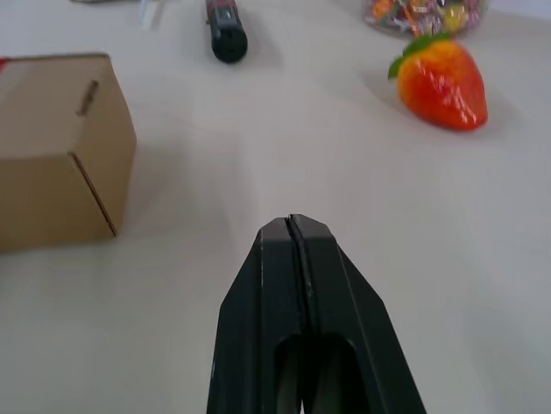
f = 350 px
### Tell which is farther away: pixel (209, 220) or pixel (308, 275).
pixel (209, 220)

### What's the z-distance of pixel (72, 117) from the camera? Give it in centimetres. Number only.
15.8

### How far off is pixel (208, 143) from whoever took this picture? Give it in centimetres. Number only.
25.2

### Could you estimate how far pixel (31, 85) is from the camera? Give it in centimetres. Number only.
17.7

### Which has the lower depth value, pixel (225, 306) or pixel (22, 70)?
pixel (225, 306)

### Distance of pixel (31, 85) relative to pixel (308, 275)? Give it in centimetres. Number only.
19.0

